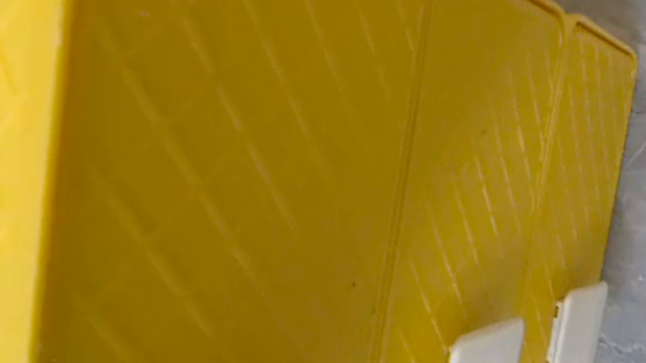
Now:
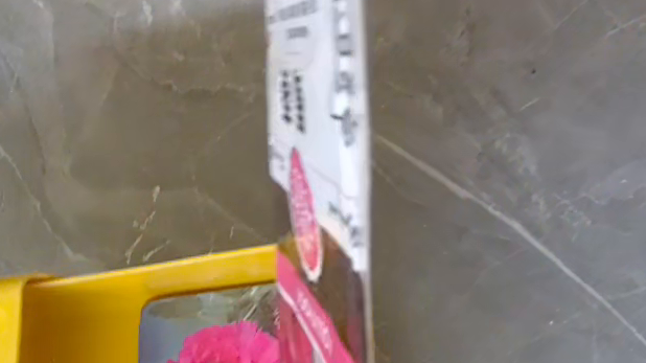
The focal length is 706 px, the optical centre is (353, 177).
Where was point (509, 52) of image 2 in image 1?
out of view
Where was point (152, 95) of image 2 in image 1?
out of view
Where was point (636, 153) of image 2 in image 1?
out of view
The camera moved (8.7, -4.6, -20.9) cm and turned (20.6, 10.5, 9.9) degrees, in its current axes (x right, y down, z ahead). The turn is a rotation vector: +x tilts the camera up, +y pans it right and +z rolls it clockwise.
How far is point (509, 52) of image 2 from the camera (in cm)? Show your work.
In image 1: out of view, so can't triangulate
Depth by eye ≈ 45.9 cm
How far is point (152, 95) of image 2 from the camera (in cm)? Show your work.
In image 1: out of view, so can't triangulate
Depth by eye ≈ 58.7 cm
